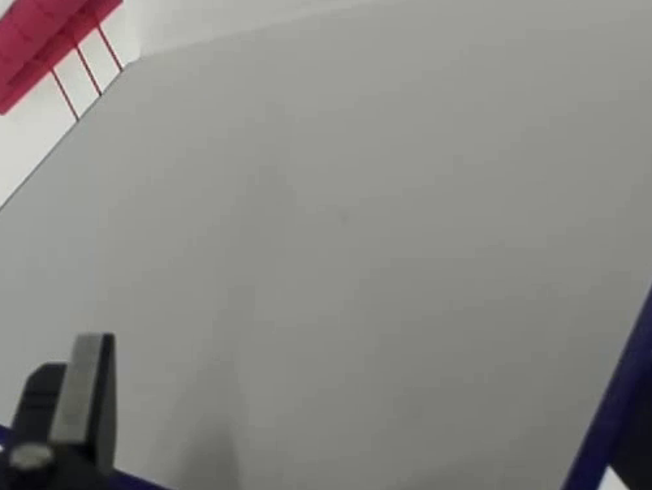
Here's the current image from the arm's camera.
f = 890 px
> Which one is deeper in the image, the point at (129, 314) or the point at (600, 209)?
The point at (129, 314)
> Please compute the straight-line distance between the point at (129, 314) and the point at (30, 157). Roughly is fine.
~0.39 m
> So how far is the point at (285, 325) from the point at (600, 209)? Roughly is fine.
~0.07 m
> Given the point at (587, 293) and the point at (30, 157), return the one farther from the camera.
The point at (30, 157)
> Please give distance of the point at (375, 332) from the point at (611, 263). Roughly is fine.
~0.04 m
